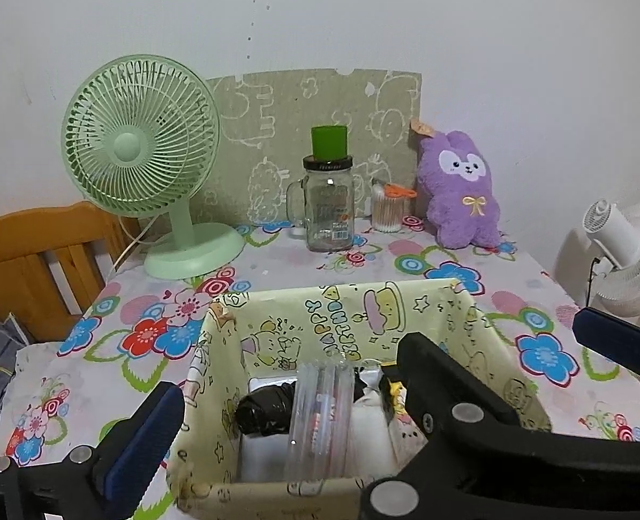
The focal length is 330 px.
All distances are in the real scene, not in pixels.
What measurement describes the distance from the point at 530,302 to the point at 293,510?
1.283 feet

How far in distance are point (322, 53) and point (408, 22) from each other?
0.17 metres

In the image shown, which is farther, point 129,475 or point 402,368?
point 402,368

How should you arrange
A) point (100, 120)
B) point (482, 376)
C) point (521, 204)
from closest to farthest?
1. point (482, 376)
2. point (100, 120)
3. point (521, 204)

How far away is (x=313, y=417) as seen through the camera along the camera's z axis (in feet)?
0.63

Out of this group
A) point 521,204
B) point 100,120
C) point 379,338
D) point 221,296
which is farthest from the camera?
point 521,204

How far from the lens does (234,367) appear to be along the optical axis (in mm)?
237

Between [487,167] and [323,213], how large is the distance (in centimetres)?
31.6

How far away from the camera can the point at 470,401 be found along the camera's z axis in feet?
0.23

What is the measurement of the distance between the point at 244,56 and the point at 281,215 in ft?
1.01

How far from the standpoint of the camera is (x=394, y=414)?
18.9 cm

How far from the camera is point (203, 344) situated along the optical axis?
0.641 feet

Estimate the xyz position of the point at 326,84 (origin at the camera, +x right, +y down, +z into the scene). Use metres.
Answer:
(0.011, -0.306, 0.516)

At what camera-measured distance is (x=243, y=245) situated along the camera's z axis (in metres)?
0.54

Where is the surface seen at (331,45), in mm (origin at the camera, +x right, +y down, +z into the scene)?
(20, -371, 481)

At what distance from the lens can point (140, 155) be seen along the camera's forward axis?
0.33 m

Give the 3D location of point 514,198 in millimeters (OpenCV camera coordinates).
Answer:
(430, -146, 632)

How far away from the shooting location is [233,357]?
24.0 cm

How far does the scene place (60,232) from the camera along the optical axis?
548 mm

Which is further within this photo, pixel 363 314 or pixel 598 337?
pixel 363 314

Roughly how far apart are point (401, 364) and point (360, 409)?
12.8 centimetres

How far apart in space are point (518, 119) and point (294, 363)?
0.64 metres

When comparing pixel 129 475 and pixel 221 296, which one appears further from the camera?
pixel 221 296
